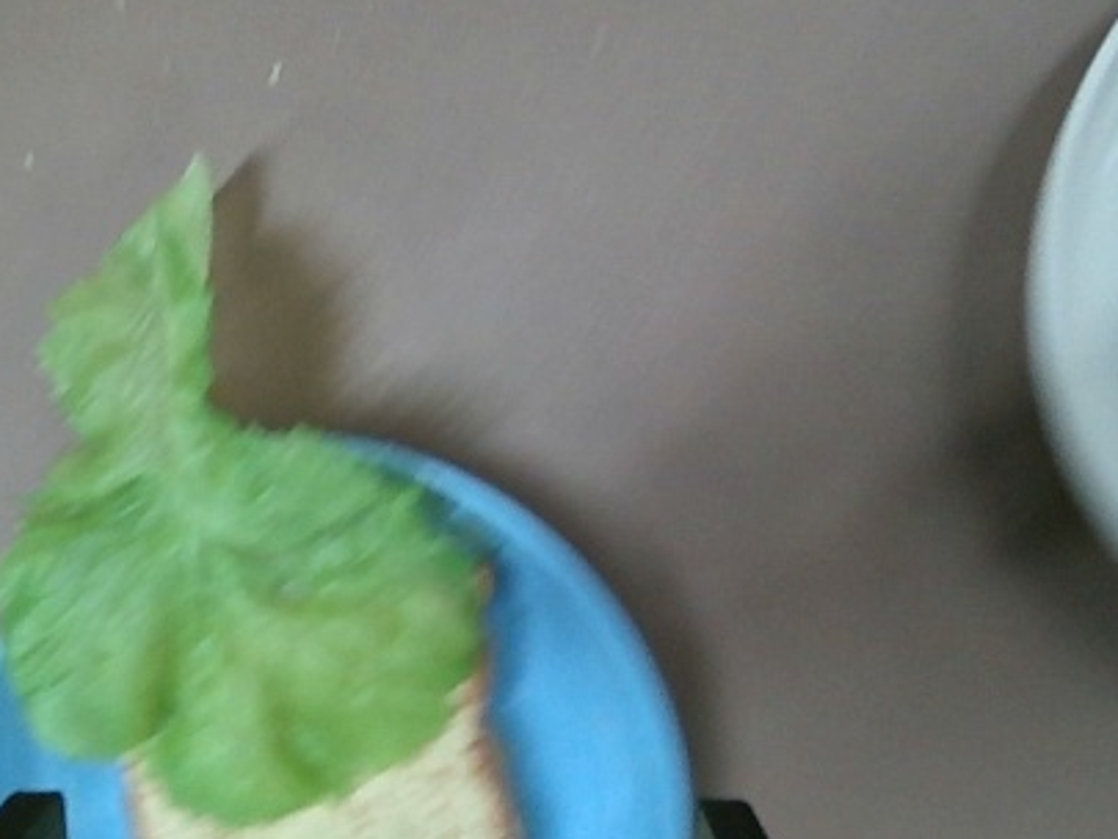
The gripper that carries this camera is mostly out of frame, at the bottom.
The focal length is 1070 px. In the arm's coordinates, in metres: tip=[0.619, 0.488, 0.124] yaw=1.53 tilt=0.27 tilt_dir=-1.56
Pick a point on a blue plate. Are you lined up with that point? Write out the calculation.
Blue plate: at (581, 707)
Spot straight below the gripper: (531, 615)
Gap right in the picture ≈ 0.012 m
Gap up in the picture ≈ -0.024 m
Picture right, in the arm's axes = (cos(yaw), sin(yaw)) = (cos(1.53), sin(1.53)) = (0.041, 0.999)
Picture up, in the arm's axes = (-sin(yaw), cos(yaw)) = (-0.999, 0.041)
Move = gap right × picture right + gap up × picture up = 0.012 × (0.041, 0.999) + (-0.024) × (-0.999, 0.041) = (0.024, 0.011) m
New position = tip + move = (0.619, 0.488) + (0.024, 0.011) = (0.643, 0.499) m
Length of the move = √(0.024² + 0.011²) = 0.026 m
Lined up (within 0.02 m)? 0.026 ≥ 0.02, so no
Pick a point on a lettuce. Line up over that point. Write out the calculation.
Lettuce: at (244, 608)
Spot straight below the gripper: (531, 615)
Gap right in the picture ≈ -0.068 m
Gap up in the picture ≈ 0.004 m
Picture right, in the arm's axes = (cos(yaw), sin(yaw)) = (cos(1.53), sin(1.53)) = (0.041, 0.999)
Picture up, in the arm's axes = (-sin(yaw), cos(yaw)) = (-0.999, 0.041)
Move = gap right × picture right + gap up × picture up = -0.068 × (0.041, 0.999) + 0.004 × (-0.999, 0.041) = (-0.007, -0.068) m
New position = tip + move = (0.619, 0.488) + (-0.007, -0.068) = (0.612, 0.420) m
Length of the move = √((-0.007)² + (-0.068)²) = 0.068 m
Already lined up (within 0.02 m)? 0.068 ≥ 0.02, so no
